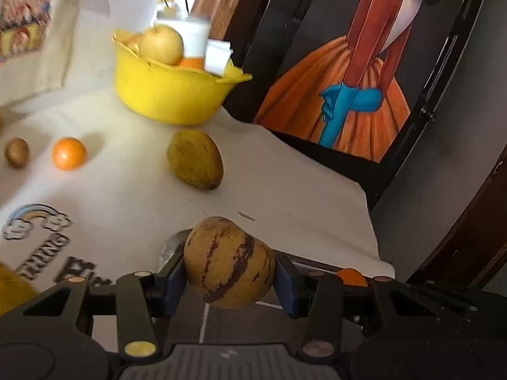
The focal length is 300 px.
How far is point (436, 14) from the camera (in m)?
0.725
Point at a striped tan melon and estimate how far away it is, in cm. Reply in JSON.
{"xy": [229, 266], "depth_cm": 12.2}
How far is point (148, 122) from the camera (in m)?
0.400
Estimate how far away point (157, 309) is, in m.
0.097
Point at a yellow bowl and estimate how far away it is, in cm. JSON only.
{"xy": [170, 95], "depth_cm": 36.7}
